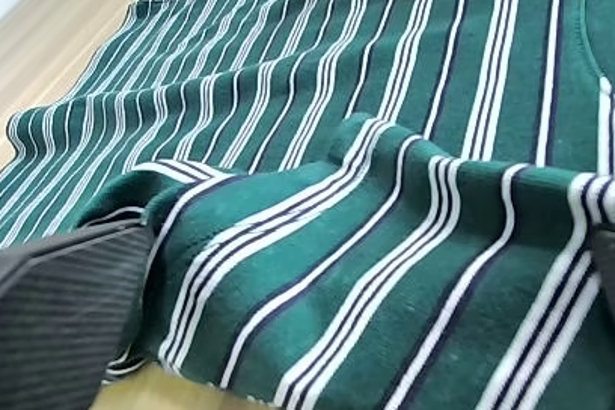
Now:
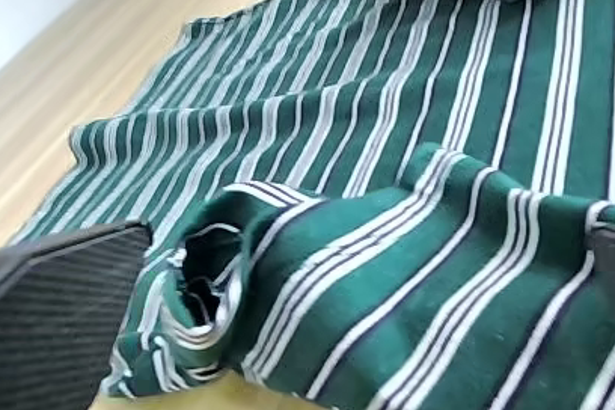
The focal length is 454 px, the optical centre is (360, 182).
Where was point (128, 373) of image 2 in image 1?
hidden
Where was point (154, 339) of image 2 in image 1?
hidden
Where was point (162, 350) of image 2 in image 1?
hidden
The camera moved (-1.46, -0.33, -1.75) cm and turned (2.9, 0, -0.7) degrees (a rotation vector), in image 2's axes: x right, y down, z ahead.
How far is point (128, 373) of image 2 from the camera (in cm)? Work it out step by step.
Match in image 1: hidden, so can't triangulate
Estimated depth ~ 17.0 cm
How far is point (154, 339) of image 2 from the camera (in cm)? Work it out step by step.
Match in image 1: hidden, so can't triangulate
Estimated depth ~ 16.4 cm
